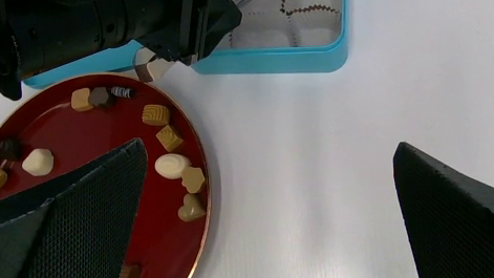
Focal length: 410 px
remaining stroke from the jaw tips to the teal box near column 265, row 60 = 22.3 centimeters
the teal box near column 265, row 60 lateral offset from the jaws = Left by 0.8 centimeters
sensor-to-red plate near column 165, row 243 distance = 42.2 centimeters
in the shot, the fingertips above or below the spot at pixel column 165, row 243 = Above
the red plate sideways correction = Left by 11.1 centimeters
